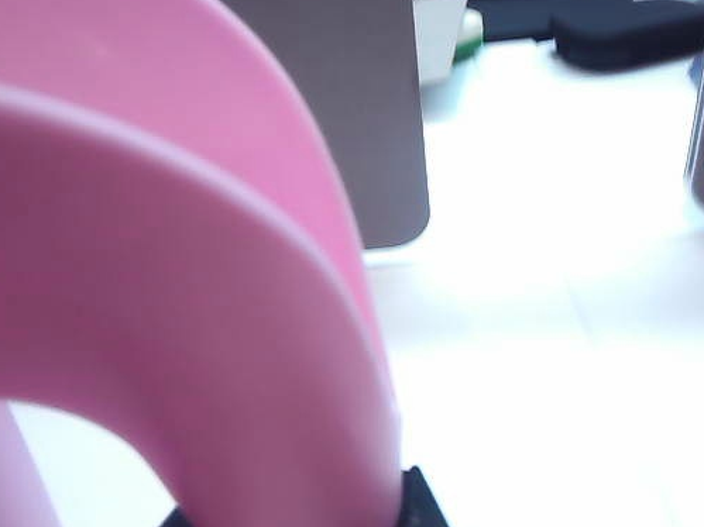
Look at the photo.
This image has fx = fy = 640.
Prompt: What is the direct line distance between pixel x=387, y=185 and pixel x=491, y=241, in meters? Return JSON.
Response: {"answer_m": 0.121}

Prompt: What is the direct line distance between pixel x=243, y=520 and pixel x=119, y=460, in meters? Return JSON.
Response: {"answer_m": 0.375}

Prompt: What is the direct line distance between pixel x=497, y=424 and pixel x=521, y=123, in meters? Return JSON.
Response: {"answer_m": 0.442}

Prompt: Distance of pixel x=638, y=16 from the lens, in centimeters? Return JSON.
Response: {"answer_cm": 81.5}

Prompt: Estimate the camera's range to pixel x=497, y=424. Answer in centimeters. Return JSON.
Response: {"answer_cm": 39.1}

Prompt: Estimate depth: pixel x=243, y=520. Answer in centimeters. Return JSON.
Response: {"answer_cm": 8.1}

